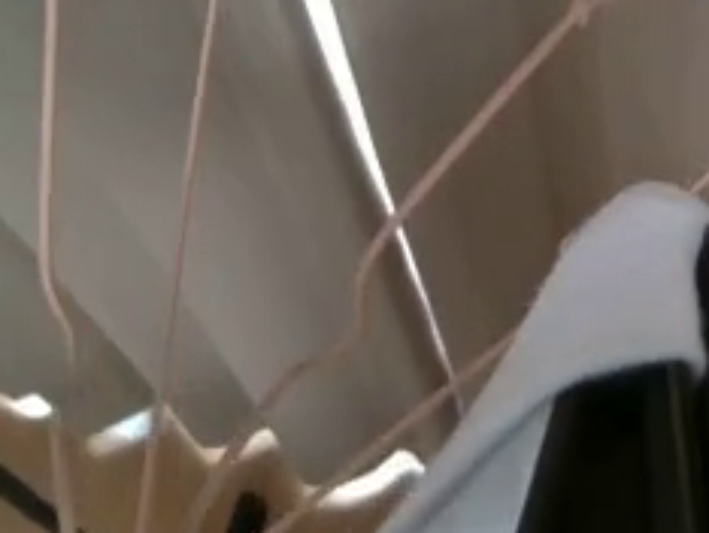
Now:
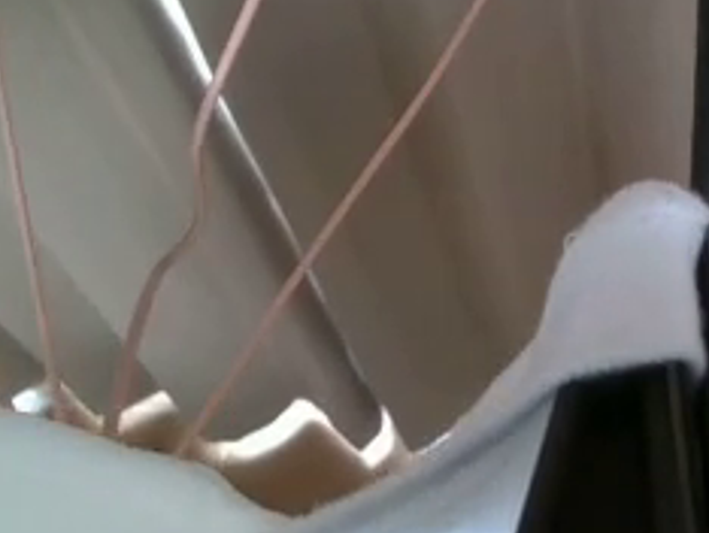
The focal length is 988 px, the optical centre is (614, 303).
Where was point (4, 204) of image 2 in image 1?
[149, 256]
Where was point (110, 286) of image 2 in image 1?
[246, 350]
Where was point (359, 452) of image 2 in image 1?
hidden
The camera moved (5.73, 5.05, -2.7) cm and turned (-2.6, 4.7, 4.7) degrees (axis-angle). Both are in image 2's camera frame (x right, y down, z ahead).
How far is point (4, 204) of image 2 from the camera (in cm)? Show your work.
Same point in image 1: (149, 256)
Lens distortion: too large to triangulate
Depth: about 100.5 cm
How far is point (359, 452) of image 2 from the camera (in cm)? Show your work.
Same point in image 1: hidden, so can't triangulate
Depth: about 147.3 cm
